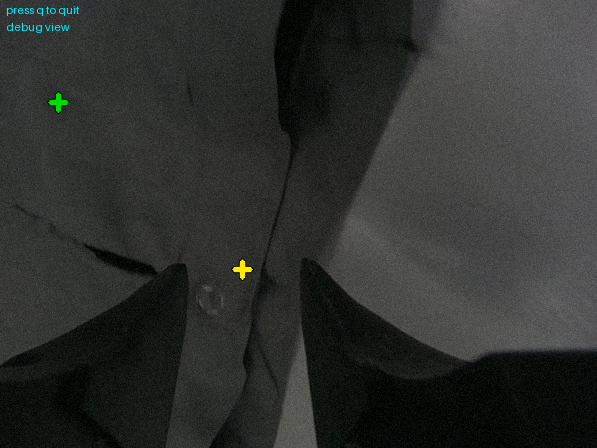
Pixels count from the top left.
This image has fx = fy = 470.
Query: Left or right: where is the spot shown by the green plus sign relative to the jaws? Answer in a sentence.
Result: To line up with the spot shown by the green plus sign, the gripper must shift left.
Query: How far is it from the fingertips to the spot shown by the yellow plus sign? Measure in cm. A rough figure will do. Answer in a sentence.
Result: The distance separating the spot shown by the yellow plus sign from the fingertips is 7 cm.
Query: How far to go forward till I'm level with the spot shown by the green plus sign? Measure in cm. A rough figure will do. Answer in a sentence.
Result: The fingertips would draw level with the spot shown by the green plus sign after a forward move of 13 cm.
